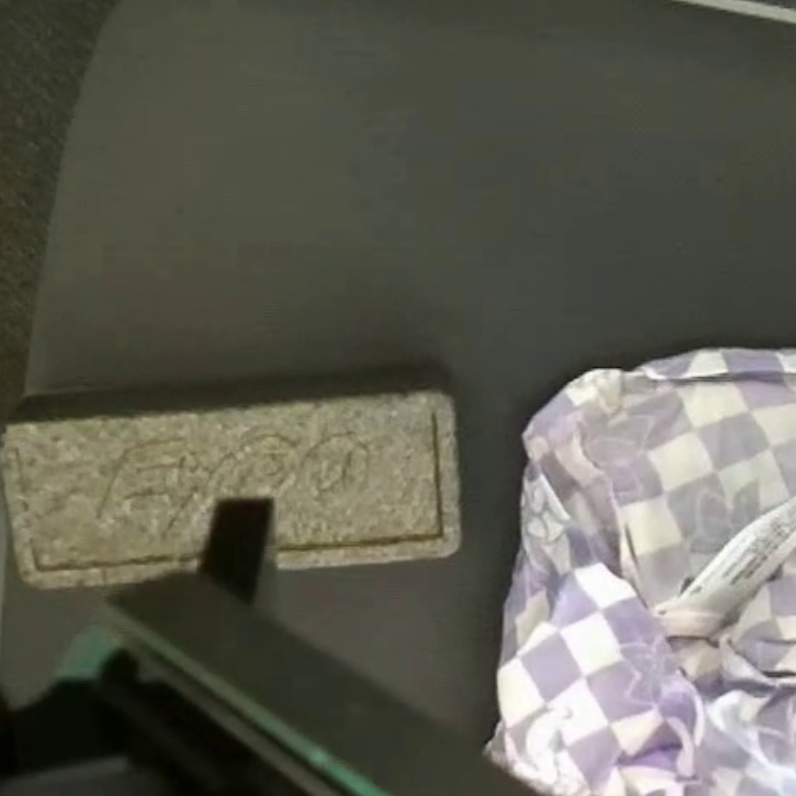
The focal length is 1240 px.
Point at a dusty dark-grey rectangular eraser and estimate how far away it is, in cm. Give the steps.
Position in the image: (121, 462)
Edges: (5, 494), (456, 472)
Span in pixels = √((456 − 5)² + (494 − 472)²) = 452 px
Real span ≈ 12.6 cm
Distance from the camera = focal length × real span ÷ span in pixels = 1240 × 12.6 ÷ 452 = 34.6 cm
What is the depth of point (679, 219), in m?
0.36
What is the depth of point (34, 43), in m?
1.12
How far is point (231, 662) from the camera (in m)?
0.10
